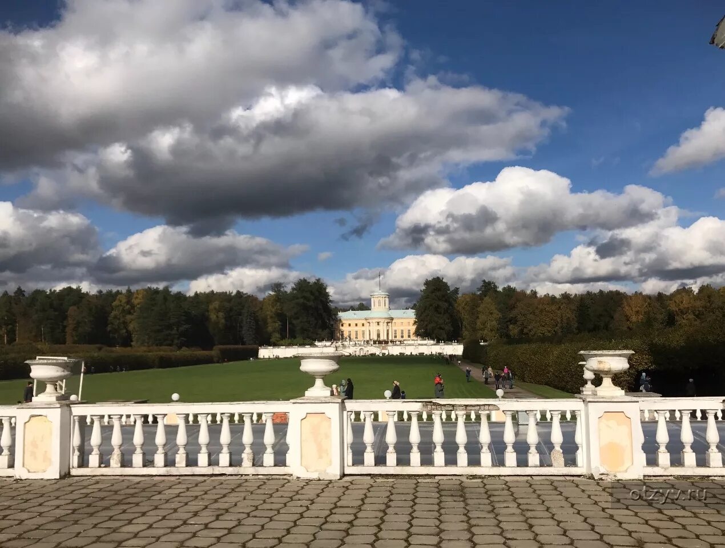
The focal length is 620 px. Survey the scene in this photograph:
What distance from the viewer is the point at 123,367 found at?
72625 mm

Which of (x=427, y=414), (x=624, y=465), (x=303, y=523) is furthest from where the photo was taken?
(x=427, y=414)

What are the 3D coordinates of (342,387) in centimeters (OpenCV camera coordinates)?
(-88, 492, 2681)

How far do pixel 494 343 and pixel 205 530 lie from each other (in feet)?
212

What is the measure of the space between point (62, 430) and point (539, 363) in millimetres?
36531

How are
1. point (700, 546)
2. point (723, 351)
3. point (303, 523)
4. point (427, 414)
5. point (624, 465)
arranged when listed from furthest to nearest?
point (723, 351), point (427, 414), point (624, 465), point (303, 523), point (700, 546)

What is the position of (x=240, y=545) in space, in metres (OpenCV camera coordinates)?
(-1.08, 2.40, 5.46)

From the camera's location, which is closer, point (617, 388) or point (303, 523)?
point (303, 523)

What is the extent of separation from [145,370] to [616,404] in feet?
233

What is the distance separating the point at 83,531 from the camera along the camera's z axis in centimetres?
598

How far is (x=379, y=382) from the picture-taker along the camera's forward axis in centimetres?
4653

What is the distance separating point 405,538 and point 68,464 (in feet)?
17.8

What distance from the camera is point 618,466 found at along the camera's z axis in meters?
7.78

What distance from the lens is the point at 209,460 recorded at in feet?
28.1

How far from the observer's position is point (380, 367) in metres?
64.0

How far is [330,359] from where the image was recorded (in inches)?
329

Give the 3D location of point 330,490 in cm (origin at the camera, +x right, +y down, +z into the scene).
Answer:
(-39, 263, 750)

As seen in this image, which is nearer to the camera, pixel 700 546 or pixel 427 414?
pixel 700 546

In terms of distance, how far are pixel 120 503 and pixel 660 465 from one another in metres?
6.63

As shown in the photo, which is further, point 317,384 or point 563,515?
point 317,384

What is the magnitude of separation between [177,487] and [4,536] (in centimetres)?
222

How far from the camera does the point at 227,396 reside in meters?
35.9

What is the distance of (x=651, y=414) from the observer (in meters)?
16.9
